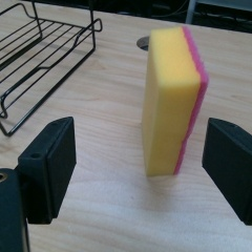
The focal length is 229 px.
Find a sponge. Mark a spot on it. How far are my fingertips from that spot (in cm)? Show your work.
Where the fingertips would meet: at (139, 139), depth ≈ 11.2 cm
Sponge: at (172, 99), depth ≈ 13.9 cm
Forward = object depth − fingertip depth = 13.9 − 11.2 = 2.7 cm
Right of the fingertips ≈ 2.2 cm
Down from the fingertips ≈ -2.3 cm
Distance = √(forward² + right² + down²) = √(2.7² + 2.2² + (-2.3)²) = 4.2 cm
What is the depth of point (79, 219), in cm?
19.0
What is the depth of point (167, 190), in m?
0.204
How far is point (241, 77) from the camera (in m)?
0.306
